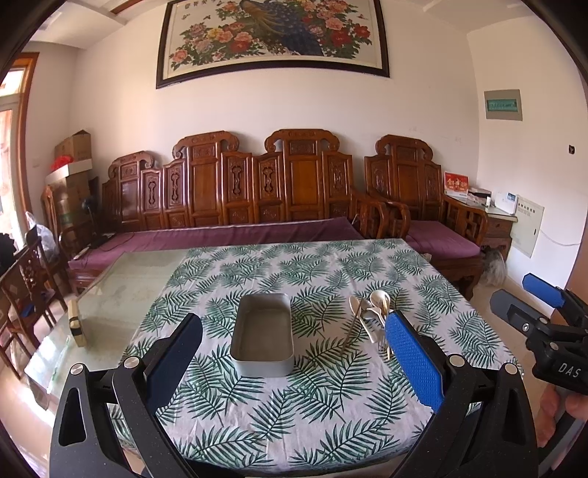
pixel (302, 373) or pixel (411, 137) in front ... Pixel (302, 373)
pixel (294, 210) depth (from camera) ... 154 centimetres
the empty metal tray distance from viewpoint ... 48 centimetres
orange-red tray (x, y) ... Orange-red tray not visible
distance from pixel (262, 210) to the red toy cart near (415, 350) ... Not in view
